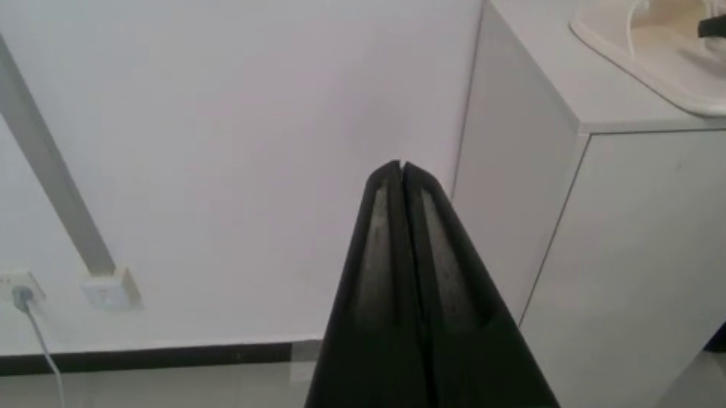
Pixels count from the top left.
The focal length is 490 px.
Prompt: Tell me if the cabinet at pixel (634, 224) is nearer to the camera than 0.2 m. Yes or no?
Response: no

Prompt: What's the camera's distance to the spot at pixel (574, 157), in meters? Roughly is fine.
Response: 0.33

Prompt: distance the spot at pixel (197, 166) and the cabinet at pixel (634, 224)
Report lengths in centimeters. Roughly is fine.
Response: 49

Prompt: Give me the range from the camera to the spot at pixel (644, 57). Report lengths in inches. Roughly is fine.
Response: 14

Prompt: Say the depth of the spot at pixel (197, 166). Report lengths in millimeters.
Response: 617

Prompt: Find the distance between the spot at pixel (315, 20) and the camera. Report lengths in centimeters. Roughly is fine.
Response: 52

